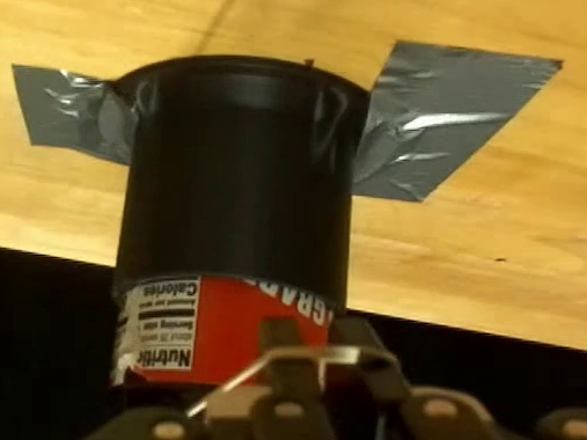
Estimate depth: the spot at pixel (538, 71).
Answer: 26.8 centimetres
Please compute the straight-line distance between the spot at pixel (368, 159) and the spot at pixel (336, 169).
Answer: 4.8 centimetres
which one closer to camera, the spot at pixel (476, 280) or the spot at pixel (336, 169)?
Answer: the spot at pixel (336, 169)
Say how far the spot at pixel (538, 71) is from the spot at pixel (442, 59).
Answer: 2.9 centimetres
